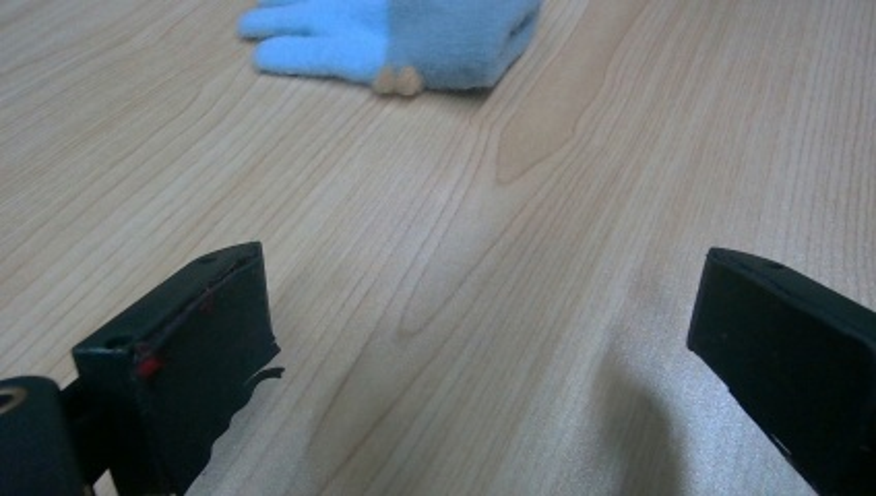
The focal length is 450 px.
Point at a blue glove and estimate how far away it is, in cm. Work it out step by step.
Location: (399, 46)
Edge pixels: (259, 47), (525, 47)
Size in the image = 525 − 259 = 266 px
Physical size ≈ 10.9 cm
Distance = focal length × physical size / size in the image = 450 × 10.9 / 266 = 18.4 cm
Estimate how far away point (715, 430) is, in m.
0.100
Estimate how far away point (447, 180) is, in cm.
14.6
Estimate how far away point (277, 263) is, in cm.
13.3
